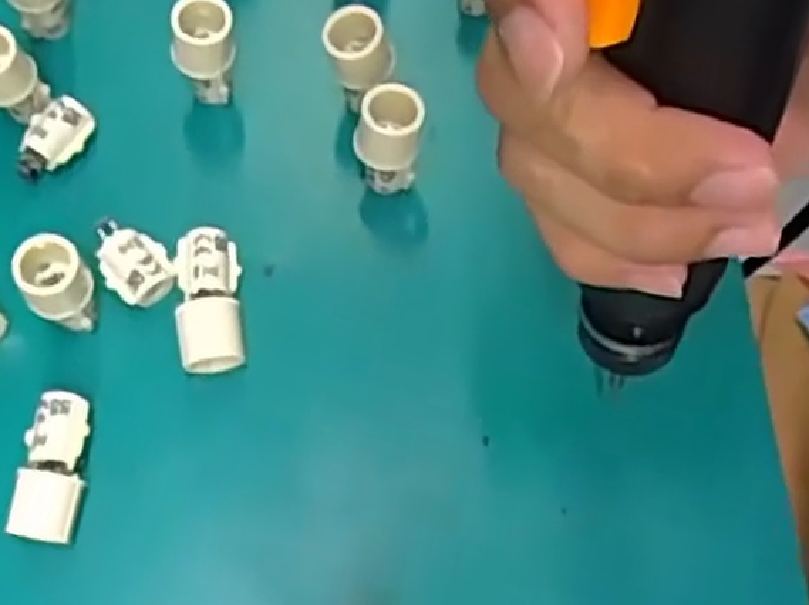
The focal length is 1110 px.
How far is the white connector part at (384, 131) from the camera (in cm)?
34.8
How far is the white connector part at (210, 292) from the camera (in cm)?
34.4
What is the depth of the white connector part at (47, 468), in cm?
32.9
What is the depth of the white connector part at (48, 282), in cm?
33.4
